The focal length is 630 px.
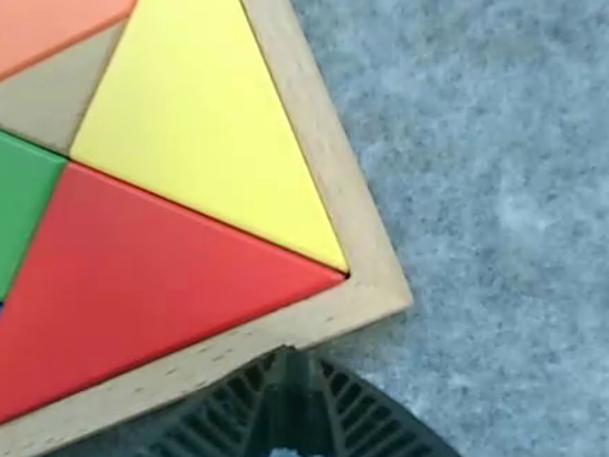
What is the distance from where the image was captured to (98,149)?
14.3 centimetres

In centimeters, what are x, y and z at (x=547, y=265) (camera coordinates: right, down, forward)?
(5.0, 0.8, 12.9)

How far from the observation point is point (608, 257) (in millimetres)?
126

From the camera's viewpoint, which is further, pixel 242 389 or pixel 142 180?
pixel 142 180

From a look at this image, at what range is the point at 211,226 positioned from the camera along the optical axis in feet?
0.45

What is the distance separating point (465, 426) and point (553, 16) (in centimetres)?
9.0

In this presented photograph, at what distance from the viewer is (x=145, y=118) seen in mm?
143

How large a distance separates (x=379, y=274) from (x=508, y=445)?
1.70 inches

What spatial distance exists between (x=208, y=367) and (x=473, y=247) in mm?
62

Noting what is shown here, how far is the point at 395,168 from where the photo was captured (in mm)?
139

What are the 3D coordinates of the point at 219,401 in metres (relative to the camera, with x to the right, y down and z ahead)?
(-0.014, 0.029, 0.106)

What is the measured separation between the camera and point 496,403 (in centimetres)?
12.7

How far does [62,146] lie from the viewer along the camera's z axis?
0.15 m

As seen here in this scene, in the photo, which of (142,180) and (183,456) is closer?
(183,456)

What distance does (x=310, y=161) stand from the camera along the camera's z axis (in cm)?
13.5

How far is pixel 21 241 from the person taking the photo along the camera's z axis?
14.4 cm

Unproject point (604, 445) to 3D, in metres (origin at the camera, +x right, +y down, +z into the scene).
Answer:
(0.059, 0.043, 0.121)

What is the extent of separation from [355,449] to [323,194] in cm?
5.7

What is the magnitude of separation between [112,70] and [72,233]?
0.123ft

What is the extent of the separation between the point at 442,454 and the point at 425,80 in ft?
0.27

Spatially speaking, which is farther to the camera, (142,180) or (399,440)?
(142,180)
